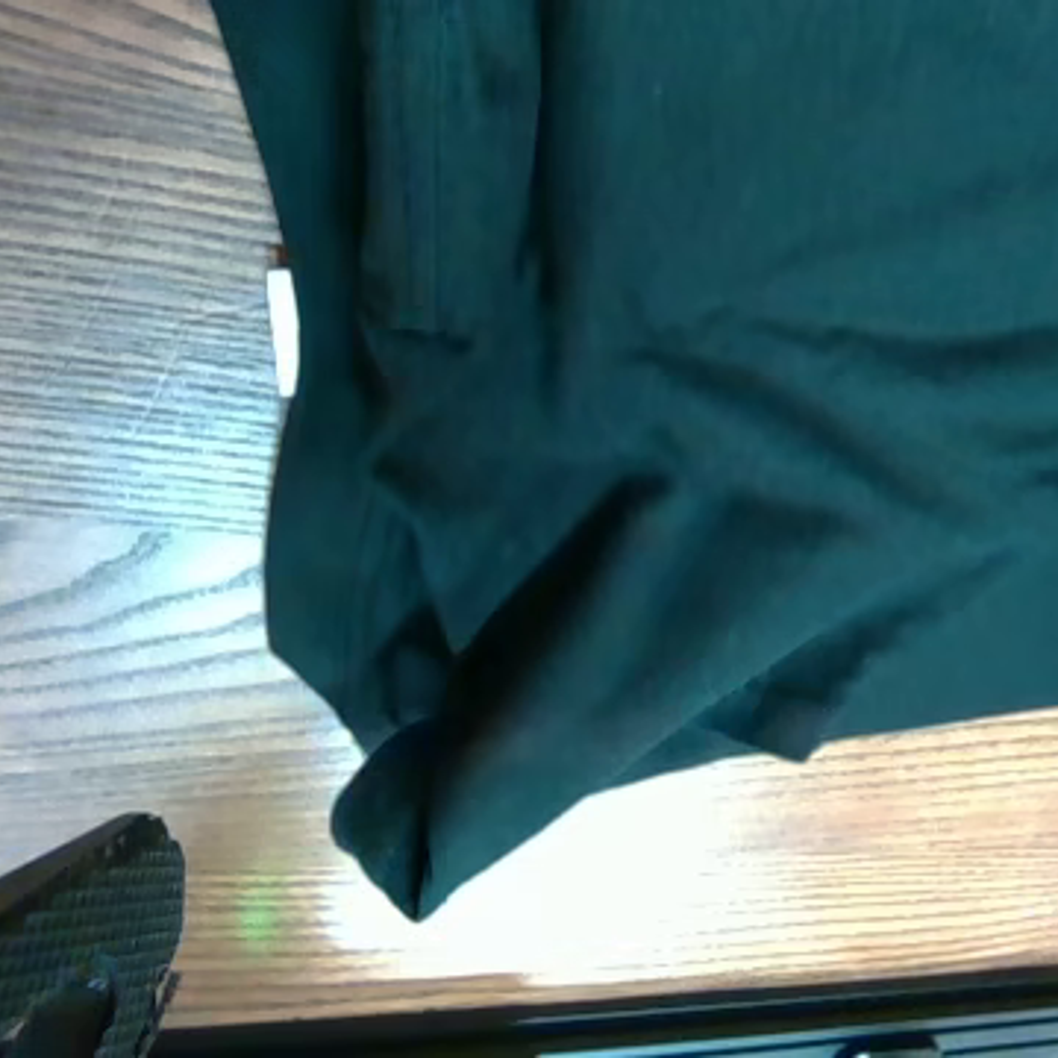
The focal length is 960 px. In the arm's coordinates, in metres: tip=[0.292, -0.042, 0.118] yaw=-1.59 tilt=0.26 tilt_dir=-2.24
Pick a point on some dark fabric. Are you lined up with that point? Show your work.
Dark fabric: at (933, 362)
Going straight down, the gripper lands at: (511, 348)
Error right in the picture ≈ 0.094 m
Error up in the picture ≈ -0.009 m
Picture right, in the arm's axes = (cos(yaw), sin(yaw)) = (cos(-1.59), sin(-1.59)) = (-0.019, -1.000)
Picture up, in the arm's axes = (-sin(yaw), cos(yaw)) = (1.000, -0.019)
Move = error right · picture right + error up · picture up = 0.094 · (-0.019, -1.000) + (-0.009) · (1.000, -0.019) = (-0.011, -0.094) m
Target = tip + move = (0.292, -0.042) + (-0.011, -0.094) = (0.281, -0.136) m
Distance to move = √((-0.011)² + (-0.094)²) = 0.095 m
Lined up (within 0.02 m)? 0.095 ≥ 0.02, so no
